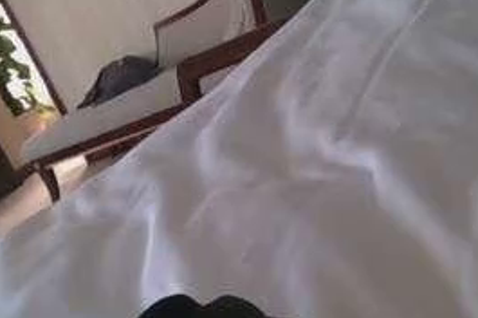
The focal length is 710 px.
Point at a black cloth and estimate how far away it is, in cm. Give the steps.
Position in the image: (127, 73)
Edges: (87, 92), (150, 62)
Size in the image = √((150 - 87)² + (92 - 62)²) = 70 px
Physical size ≈ 41.9 cm
Depth = focal length × physical size / size in the image = 710 × 41.9 / 70 = 425.0 cm
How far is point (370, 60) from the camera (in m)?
0.603
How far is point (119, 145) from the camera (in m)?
4.104
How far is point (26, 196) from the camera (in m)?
4.651
